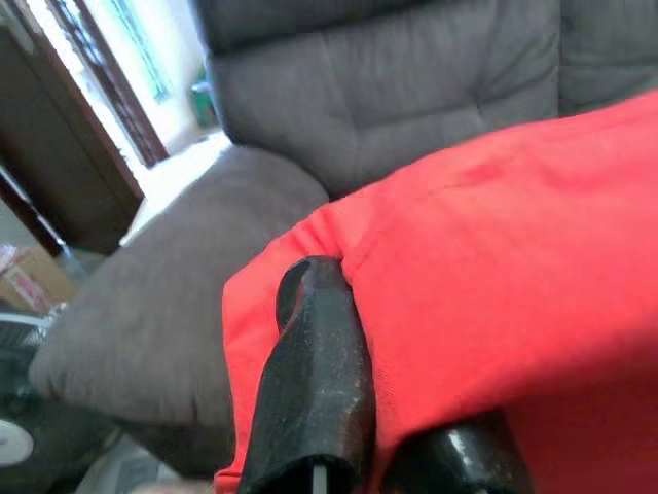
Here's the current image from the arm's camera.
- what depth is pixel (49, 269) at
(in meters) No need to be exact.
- around 1.13 meters
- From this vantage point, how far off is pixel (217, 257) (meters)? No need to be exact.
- around 0.55 meters
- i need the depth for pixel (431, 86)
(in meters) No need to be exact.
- around 0.74 meters
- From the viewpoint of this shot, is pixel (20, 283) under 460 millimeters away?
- no
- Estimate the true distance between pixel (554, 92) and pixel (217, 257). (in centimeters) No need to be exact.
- around 63 centimeters
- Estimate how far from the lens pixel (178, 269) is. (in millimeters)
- around 523 millimeters
